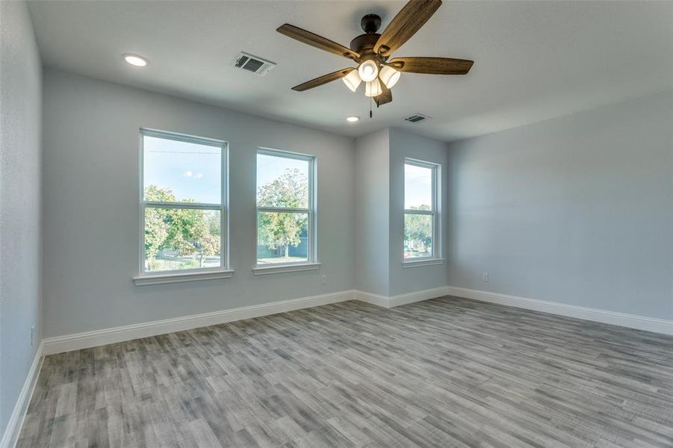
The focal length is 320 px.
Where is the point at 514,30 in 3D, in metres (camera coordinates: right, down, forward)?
(1.32, -1.44, 2.40)

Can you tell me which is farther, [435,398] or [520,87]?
[520,87]

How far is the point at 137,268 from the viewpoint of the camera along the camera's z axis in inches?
135

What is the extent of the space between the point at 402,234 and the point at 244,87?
3.00 metres

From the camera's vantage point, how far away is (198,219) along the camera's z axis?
3.87m

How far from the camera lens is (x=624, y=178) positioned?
3.87 meters

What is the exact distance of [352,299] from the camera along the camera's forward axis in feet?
17.2

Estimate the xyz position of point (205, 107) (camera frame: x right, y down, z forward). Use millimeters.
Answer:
(-1572, -1389, 3879)

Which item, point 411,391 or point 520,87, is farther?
point 520,87

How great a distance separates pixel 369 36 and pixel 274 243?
9.97ft

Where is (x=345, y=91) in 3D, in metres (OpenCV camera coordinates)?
(0.10, -1.43, 3.50)

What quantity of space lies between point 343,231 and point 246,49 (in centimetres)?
308

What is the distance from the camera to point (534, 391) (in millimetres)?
2312

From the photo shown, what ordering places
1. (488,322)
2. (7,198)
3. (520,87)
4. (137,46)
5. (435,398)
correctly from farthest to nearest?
(488,322) → (520,87) → (137,46) → (435,398) → (7,198)

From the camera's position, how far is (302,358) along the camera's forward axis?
2.92m

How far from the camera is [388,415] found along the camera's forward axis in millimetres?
2031

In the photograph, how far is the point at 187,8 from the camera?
7.18ft

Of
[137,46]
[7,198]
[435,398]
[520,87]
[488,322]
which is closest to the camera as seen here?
[7,198]

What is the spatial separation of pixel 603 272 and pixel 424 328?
2361 millimetres

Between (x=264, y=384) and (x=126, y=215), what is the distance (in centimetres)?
228

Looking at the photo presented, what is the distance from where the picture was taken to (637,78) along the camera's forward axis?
319cm

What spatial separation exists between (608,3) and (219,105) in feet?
12.0

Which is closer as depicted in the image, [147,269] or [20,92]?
[20,92]
